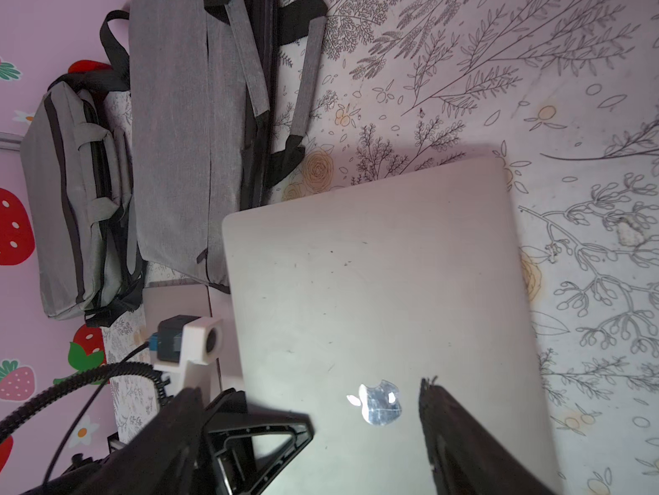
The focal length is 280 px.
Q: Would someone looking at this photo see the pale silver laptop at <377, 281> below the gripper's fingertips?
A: No.
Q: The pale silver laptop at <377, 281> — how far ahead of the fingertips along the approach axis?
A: Along where the gripper points, the separation between its tips and the pale silver laptop at <377, 281> is 107 millimeters.
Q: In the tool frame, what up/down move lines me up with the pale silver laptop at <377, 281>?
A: The TCP, moving up or down in the end effector's frame to center on the pale silver laptop at <377, 281>, needs to go 23 millimeters down.
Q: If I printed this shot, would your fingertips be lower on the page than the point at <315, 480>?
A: No.
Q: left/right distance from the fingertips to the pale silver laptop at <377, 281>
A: Taken left-right from the claw, the pale silver laptop at <377, 281> is located 47 millimeters to the right.
